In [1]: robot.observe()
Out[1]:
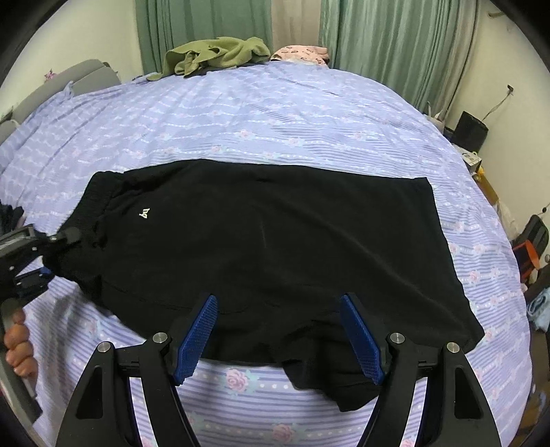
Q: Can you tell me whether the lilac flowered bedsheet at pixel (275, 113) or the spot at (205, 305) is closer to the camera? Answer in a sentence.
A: The closer one is the spot at (205, 305).
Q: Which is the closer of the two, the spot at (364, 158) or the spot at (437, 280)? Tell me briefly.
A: The spot at (437, 280), it seems.
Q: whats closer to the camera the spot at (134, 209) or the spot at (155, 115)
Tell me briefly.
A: The spot at (134, 209).
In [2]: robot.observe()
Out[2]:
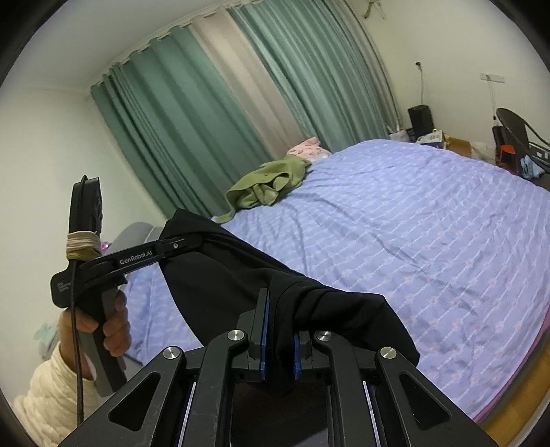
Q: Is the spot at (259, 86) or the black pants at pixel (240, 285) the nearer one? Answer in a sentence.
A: It's the black pants at pixel (240, 285).
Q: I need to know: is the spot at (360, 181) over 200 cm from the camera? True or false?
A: False.
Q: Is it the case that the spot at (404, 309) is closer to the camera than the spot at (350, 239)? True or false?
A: True.
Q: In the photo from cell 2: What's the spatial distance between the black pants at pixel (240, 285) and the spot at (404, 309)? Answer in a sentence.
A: The distance is about 48.0 cm.
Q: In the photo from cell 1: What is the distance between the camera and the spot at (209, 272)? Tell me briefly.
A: Depth: 18.6 cm.
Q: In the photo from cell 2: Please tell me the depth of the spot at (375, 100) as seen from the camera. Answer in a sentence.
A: The depth is 210.0 cm.
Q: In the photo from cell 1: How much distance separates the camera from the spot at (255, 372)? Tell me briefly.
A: 15.3 cm or so.
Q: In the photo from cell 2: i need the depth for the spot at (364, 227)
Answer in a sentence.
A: The spot at (364, 227) sits about 74.7 cm away.
